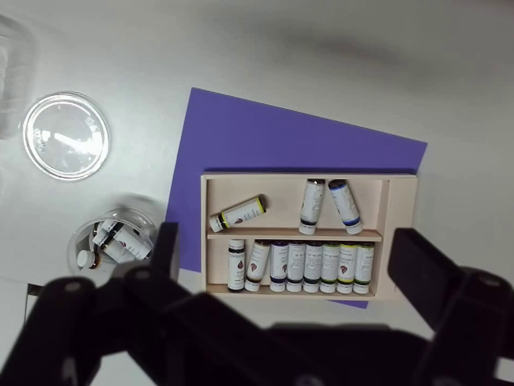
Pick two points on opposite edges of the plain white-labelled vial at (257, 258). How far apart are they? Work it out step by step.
True size ≈ 7.8 cm
Opposite edges: (249, 291), (263, 240)
Apparent size = √((263 − 249)² + (291 − 240)²) = 53 px
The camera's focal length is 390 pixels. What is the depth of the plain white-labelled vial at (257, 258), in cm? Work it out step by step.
Depth = focal length × true size / apparent size = 390 × 7.8 / 53 = 57.4 cm
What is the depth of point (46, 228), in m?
0.572
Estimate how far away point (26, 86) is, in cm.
52.3
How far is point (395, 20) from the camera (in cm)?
49.9
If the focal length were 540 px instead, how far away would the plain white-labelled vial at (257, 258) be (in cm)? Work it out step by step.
Depth = focal length × true size / apparent size = 540 × 7.8 / 53 = 79.5 cm
